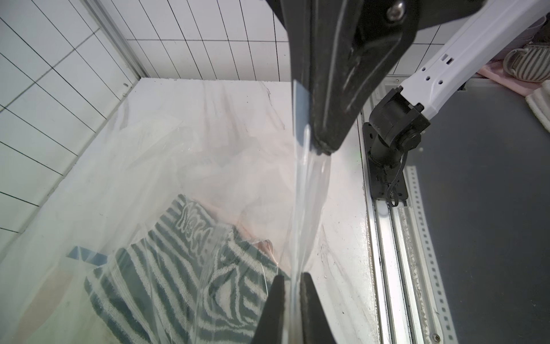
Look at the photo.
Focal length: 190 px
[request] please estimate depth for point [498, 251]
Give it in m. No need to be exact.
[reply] It's roughly 0.33 m from the lens.
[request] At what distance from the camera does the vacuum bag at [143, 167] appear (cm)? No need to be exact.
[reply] That's 45 cm.
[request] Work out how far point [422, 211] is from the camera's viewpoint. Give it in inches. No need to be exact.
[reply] Depth: 15 in.
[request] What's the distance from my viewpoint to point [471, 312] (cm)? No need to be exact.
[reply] Close to 29 cm.
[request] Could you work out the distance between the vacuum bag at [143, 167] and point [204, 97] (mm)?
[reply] Straight line: 246 mm.
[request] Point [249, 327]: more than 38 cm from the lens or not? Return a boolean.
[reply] False
